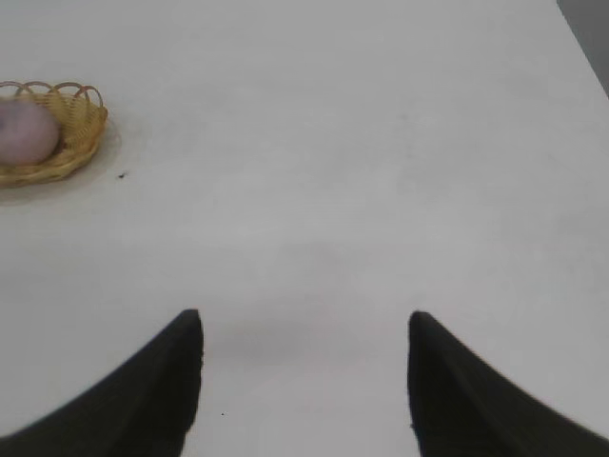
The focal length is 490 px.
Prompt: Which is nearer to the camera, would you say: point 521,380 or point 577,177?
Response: I'd say point 521,380.

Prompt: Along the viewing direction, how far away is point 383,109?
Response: It's roughly 483 millimetres from the lens.

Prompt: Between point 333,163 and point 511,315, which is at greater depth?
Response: Point 333,163 is further away.

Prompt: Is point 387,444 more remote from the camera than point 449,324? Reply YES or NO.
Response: NO

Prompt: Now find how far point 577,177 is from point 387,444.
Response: Just about 282 millimetres.

